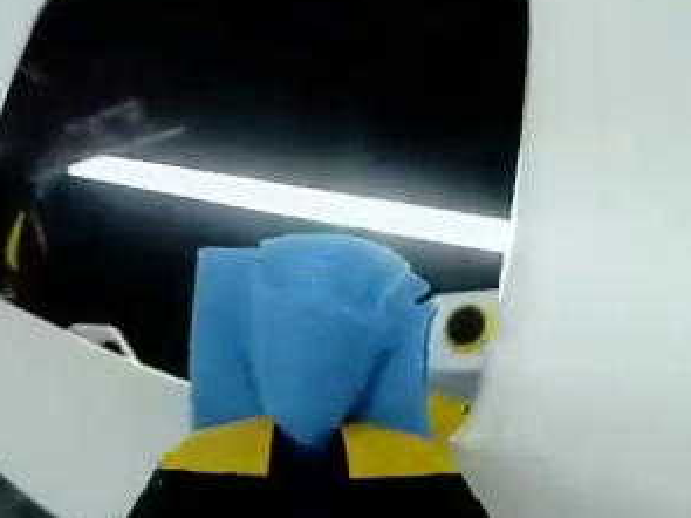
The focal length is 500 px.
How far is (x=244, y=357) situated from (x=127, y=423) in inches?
2.83

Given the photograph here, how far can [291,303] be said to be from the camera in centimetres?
10.6

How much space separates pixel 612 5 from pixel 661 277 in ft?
0.297

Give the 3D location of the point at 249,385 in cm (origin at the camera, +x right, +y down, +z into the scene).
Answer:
(-2.3, 3.1, 11.6)

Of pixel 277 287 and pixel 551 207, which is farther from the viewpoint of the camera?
pixel 551 207

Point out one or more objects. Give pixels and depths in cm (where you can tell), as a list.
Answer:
- blue cleaning cloth (310, 338): 10.5 cm
- dark rectangular mirror (258, 118)

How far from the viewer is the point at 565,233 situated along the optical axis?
0.432 ft

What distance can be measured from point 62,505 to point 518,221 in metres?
0.196

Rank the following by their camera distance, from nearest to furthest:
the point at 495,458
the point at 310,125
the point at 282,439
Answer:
the point at 282,439 < the point at 495,458 < the point at 310,125

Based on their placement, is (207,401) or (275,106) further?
(275,106)

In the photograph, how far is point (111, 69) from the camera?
6.90 inches

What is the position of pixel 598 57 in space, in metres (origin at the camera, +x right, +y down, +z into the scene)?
(0.083, -0.061, 0.135)

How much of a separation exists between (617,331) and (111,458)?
0.560 feet

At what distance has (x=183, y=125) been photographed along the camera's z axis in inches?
6.36

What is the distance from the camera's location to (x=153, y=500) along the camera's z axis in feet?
0.242

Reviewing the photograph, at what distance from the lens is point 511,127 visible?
0.441 feet

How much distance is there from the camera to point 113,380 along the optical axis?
0.159m

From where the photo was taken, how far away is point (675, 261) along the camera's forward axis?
0.122 metres
